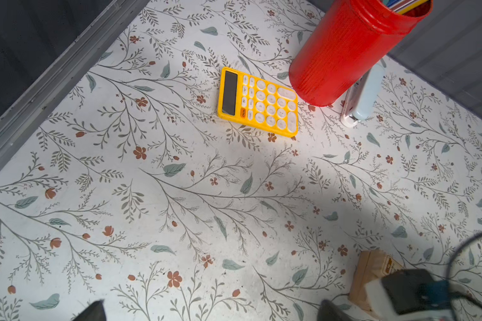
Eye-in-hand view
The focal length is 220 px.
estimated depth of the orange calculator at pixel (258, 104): 34.3 cm
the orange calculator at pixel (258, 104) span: 13.8 cm
